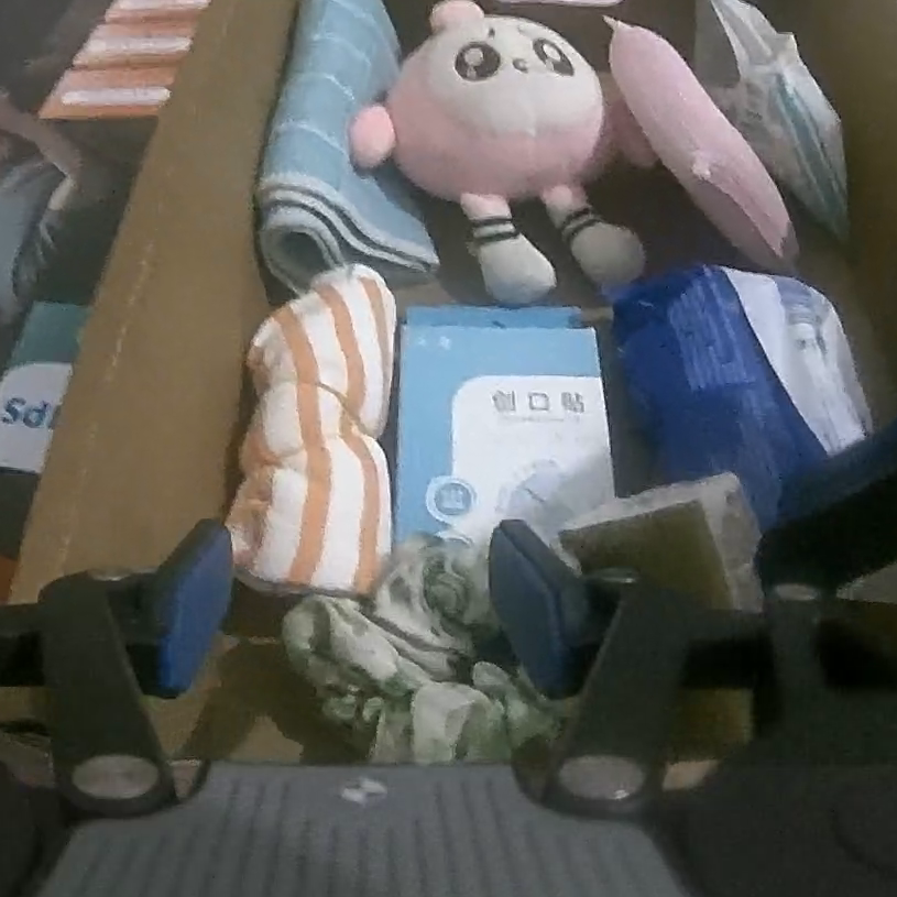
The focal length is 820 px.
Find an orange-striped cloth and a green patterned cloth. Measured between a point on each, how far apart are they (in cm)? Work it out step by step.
Orange-striped cloth: at (320, 433), depth: about 25.2 cm
Green patterned cloth: at (430, 642), depth: about 20.9 cm
Gap across the image: about 6.1 cm
Depth gap = 25.2 - 20.9 = 4.3 cm
Straight-line distance = sqrt(gap across the image^2 + depth gap^2) = sqrt(6.1^2 + 4.3^2) = 7.5 cm
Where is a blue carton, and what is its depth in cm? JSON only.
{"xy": [502, 422], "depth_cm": 27.1}
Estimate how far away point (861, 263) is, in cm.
32.0
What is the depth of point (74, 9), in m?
0.62
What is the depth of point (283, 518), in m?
0.23
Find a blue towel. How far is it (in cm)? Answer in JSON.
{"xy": [331, 124], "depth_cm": 32.2}
